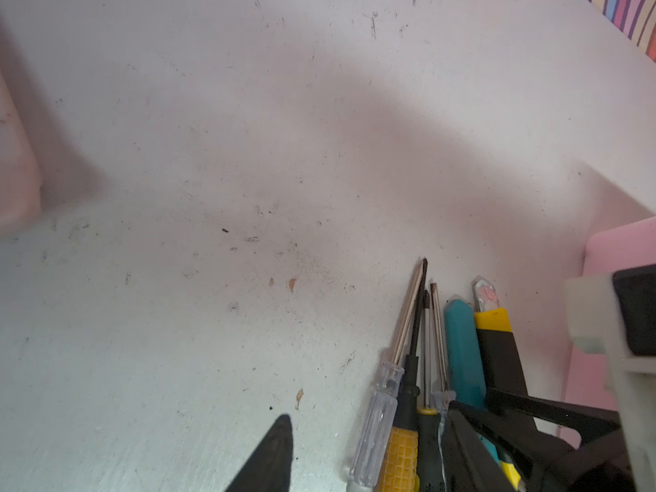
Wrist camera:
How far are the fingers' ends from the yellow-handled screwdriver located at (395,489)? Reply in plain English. I'd put it at 11.3 centimeters.
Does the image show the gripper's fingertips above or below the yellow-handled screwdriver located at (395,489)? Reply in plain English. In the image, the gripper's fingertips are above the yellow-handled screwdriver located at (395,489).
